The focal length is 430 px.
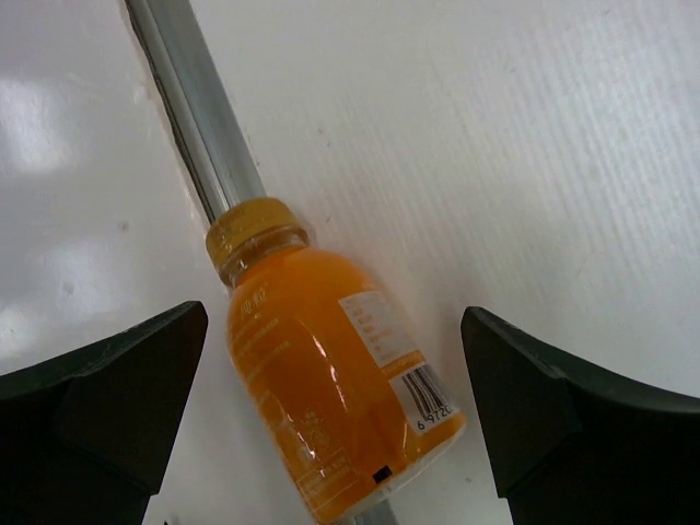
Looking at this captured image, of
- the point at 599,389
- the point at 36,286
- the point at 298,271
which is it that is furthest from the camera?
the point at 36,286

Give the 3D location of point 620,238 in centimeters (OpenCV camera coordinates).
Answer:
(10.2, -1.1, 16.0)

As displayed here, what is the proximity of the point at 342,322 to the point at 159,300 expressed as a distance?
13.0 centimetres

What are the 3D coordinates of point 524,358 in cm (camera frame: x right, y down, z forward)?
(3.9, 2.0, 9.6)

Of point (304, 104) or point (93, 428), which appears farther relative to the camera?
point (304, 104)

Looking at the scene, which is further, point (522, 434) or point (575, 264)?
point (575, 264)

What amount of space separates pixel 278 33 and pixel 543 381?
0.591 feet

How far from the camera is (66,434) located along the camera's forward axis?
78 millimetres

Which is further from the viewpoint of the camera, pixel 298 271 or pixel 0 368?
pixel 0 368

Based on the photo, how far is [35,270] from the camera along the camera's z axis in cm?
25.1

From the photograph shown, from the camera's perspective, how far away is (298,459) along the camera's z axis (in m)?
0.131

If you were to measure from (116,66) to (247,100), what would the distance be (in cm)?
7.7

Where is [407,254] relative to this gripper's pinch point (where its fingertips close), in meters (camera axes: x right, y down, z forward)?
(0.031, -0.023, 0.036)

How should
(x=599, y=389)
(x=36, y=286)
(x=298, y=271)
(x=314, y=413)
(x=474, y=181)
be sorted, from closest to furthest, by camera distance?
(x=599, y=389)
(x=314, y=413)
(x=298, y=271)
(x=474, y=181)
(x=36, y=286)

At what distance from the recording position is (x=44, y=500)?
74 millimetres

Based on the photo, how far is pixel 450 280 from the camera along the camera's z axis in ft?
0.594

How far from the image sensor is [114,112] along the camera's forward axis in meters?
0.219

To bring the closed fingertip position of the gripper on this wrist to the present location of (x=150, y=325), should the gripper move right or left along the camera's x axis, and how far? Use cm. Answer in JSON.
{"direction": "left", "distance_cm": 4.9}

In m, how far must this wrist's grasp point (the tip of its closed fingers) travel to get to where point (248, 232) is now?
0.045

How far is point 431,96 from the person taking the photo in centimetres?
17.4

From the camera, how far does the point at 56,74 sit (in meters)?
0.228

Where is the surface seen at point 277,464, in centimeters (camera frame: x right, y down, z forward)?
(-3.7, 9.9, 21.6)

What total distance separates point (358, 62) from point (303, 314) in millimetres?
113

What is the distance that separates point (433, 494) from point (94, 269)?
8.36 inches

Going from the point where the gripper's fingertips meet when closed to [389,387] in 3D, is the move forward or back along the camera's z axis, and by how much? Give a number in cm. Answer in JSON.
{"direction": "back", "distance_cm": 2.0}

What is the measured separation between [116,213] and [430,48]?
0.177 meters

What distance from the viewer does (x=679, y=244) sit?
0.507ft
